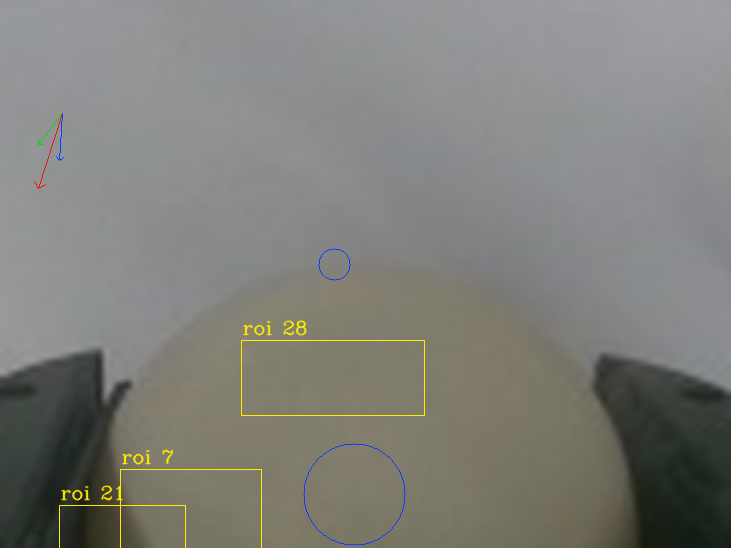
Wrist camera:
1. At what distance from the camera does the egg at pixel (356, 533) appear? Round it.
0.08 m
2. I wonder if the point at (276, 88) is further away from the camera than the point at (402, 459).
yes
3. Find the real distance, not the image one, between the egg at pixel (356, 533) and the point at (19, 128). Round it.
0.10 m
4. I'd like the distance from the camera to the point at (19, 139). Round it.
0.16 m
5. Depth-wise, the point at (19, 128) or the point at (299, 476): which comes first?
the point at (299, 476)
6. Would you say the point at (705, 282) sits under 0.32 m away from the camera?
yes
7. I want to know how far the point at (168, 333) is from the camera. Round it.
0.16 m
